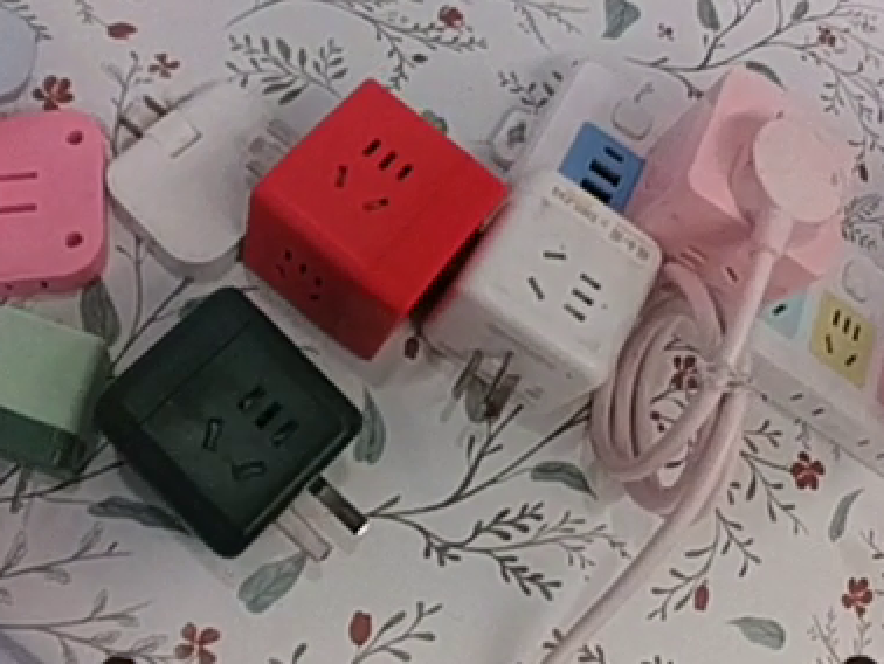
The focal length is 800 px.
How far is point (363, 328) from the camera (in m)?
0.25
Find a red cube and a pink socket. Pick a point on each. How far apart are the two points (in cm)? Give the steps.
Red cube: at (370, 206), depth: about 23.4 cm
Pink socket: at (29, 202), depth: about 24.1 cm
Difference in the image plane: about 12.2 cm
Depth difference = 24.1 - 23.4 = 0.7 cm
Straight-line distance = sqrt(difference in the image plane^2 + depth difference^2) = sqrt(12.2^2 + 0.7^2) = 12.2 cm
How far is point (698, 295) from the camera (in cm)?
24.7
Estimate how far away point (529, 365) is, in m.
0.26
